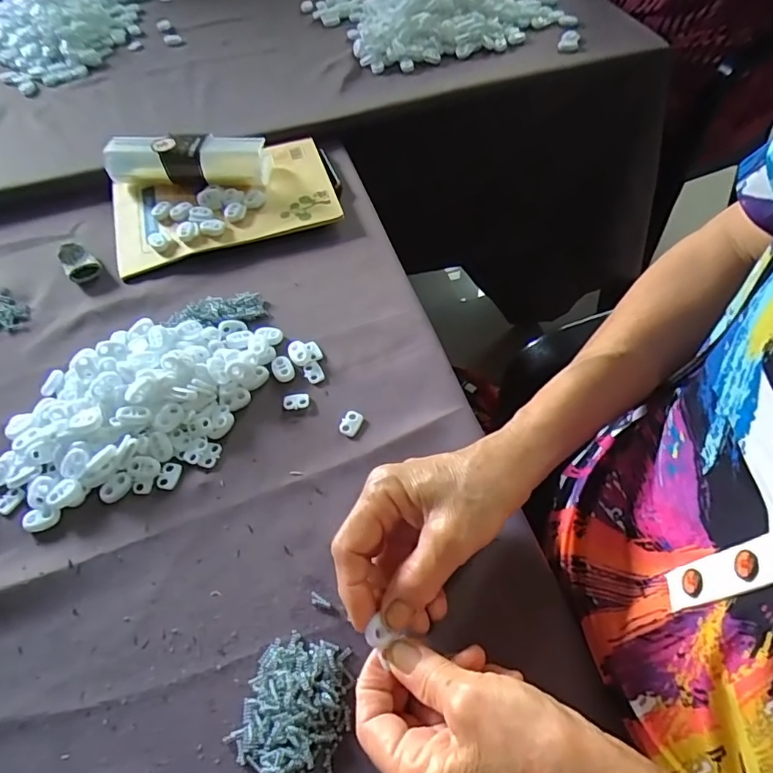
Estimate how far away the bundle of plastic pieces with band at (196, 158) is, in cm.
49.5
